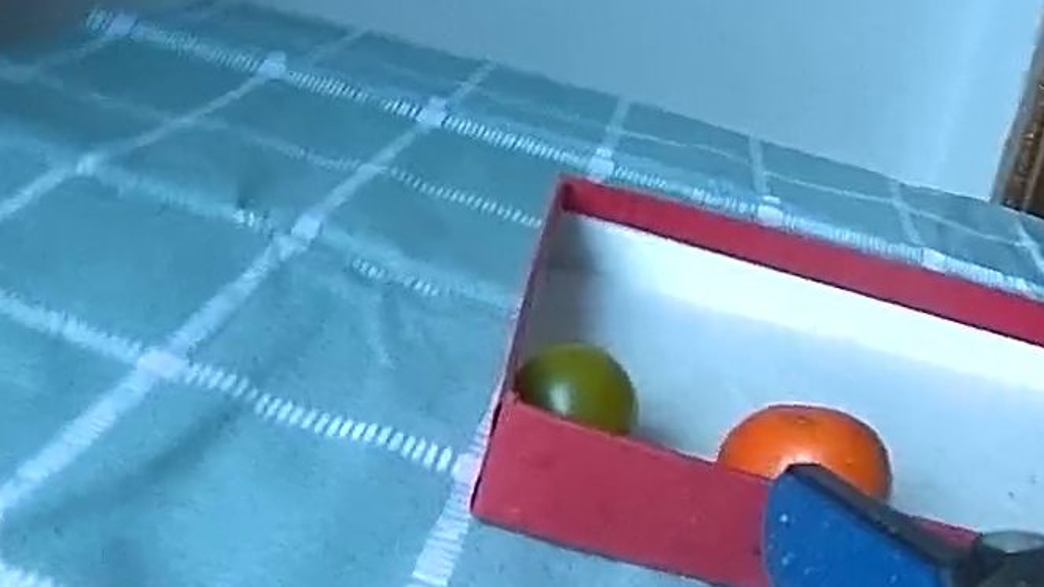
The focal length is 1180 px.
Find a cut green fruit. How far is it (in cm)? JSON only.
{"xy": [577, 380], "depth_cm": 28.9}
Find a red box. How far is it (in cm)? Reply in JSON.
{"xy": [1014, 408], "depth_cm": 38.9}
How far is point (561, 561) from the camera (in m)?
0.268
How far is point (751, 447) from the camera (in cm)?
26.7
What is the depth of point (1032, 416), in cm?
38.6
